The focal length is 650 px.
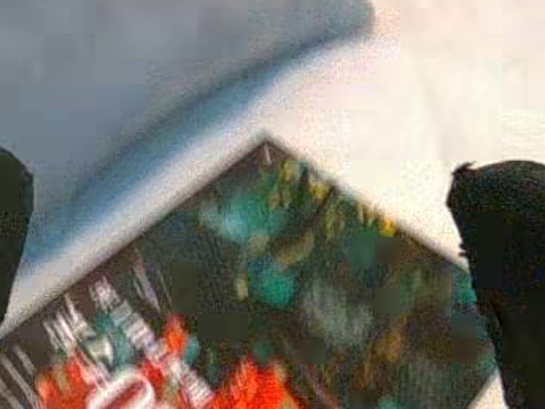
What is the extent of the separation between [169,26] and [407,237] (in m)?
0.140

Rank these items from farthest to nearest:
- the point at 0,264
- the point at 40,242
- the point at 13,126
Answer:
the point at 40,242 > the point at 13,126 > the point at 0,264

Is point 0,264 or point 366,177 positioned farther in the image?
point 366,177

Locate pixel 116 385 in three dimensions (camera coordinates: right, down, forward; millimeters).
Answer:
(-59, 68, 244)

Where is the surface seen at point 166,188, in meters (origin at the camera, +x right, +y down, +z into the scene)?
(-0.052, -0.008, 0.311)

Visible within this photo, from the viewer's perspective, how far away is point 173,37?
0.282 m

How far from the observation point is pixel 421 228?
29.7 centimetres

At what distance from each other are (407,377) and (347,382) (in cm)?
2.2

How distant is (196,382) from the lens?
9.60 inches

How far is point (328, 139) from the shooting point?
1.107 feet

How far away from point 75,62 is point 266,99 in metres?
0.135

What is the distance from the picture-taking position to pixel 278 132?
34.0 cm

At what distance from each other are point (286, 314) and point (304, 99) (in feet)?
0.466

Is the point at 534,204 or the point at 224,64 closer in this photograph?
the point at 534,204

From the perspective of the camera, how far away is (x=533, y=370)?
8.8cm

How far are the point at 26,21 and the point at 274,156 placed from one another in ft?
0.458

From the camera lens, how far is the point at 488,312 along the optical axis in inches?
3.97

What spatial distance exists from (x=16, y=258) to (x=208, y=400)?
16.4cm

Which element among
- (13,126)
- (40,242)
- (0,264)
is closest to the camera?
(0,264)

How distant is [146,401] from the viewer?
0.241 metres

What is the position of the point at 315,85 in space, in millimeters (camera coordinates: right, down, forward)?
(24, -68, 368)

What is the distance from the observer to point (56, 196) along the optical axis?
26.7cm

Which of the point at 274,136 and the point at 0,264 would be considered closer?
the point at 0,264
